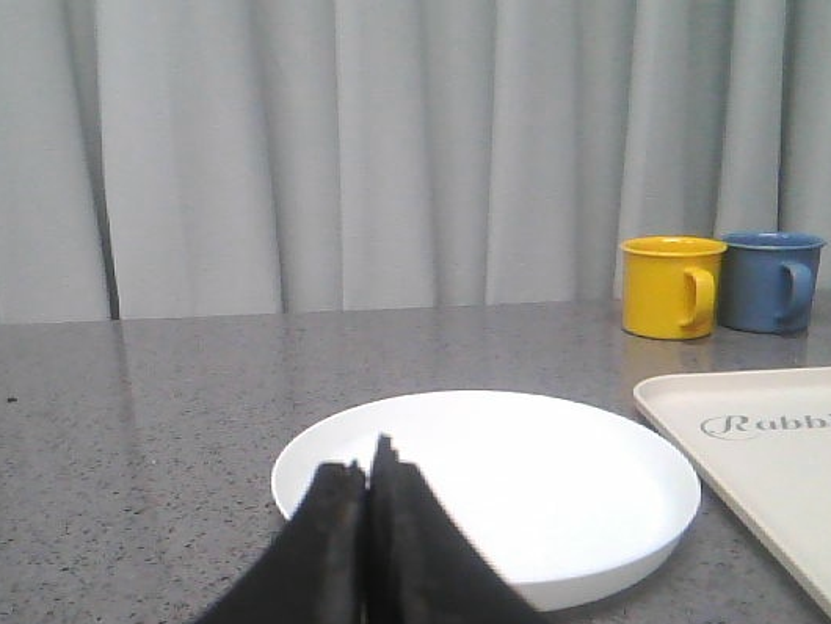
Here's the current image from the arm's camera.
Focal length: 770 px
(1) How wide should I open the fingers to get around the yellow cup at column 671, row 270 in cm? No need to be exact. Use a full sentence.
Solution: Width-wise, the yellow cup at column 671, row 270 comes in at 7 cm.
(2) Not the pixel distance, the real one: how far is the round white plate at column 574, row 500 from the blue cup at column 769, row 267 in cm? No need to be exact. Use a full sentence.
Solution: From the round white plate at column 574, row 500 to the blue cup at column 769, row 267 it is 33 cm.
(3) Which is farther out, the tray at column 780, row 439 or the yellow cup at column 671, row 270? Use a full sentence.
Solution: From the camera's viewpoint, the farther of the tray at column 780, row 439 and the yellow cup at column 671, row 270 is the yellow cup.
(4) Along the viewing direction, how far away is the round white plate in cm? No need to be exact. Use a full sentence.
Solution: From the viewpoint of this photo, the round white plate is 35 cm away.
